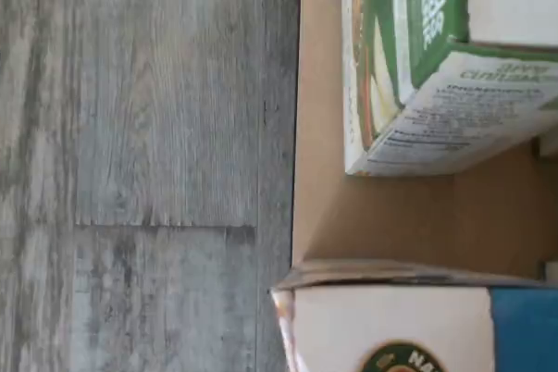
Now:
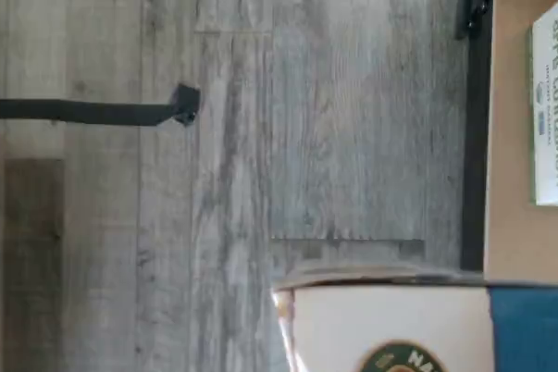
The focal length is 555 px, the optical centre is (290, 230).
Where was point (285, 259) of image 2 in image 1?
[92, 249]
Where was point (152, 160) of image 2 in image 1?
out of view
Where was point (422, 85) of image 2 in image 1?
[254, 49]
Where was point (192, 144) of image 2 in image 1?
out of view
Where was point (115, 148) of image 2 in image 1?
out of view
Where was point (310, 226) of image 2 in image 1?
[123, 210]
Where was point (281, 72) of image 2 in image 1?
[93, 31]
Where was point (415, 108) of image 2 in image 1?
[246, 75]
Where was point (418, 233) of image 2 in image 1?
[249, 218]
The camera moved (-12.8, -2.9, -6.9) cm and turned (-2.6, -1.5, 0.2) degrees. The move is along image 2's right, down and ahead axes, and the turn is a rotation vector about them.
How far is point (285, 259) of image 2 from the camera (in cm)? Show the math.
In image 1: (92, 249)
Lens distortion: small
Without the rotation = (92, 249) rotated by (2.6, 1.5, -0.2) degrees = (108, 224)
Parallax in x = 108 - 285 = -177 px
Pixels from centre = 108 - 290 = -182 px
Depth = (focal length × move right - pixels from centre × move ahead) / parallax = (555 × (-12.8) - (-182) × (-6.9)) / (-177) = (-7104 - 1255.8) / (-177) = -8359.8 / (-177) = 47.2 cm
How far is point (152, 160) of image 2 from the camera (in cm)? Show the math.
In image 1: out of view, so can't triangulate
Depth ≈ 49.0 cm
